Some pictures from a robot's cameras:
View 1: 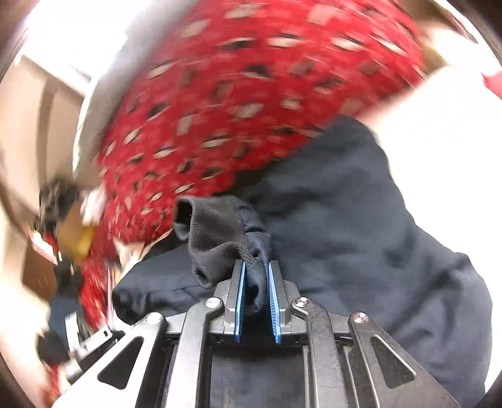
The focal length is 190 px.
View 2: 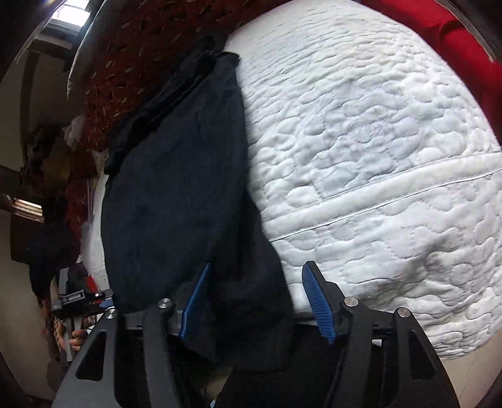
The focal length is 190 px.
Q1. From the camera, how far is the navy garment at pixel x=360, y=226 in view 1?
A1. Approx. 15.8 cm.

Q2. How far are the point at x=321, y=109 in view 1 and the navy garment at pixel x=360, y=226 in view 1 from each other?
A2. Approx. 21.9 cm.

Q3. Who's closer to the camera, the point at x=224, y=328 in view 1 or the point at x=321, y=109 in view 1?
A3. The point at x=224, y=328 in view 1.

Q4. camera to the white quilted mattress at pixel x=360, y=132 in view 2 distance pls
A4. Approx. 11.4 cm.

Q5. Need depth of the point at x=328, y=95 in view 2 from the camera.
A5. Approx. 13.0 cm.

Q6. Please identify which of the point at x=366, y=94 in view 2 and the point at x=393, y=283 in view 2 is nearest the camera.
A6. The point at x=393, y=283 in view 2.

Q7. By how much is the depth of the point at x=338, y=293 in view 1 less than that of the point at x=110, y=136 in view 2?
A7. 38.1 cm.

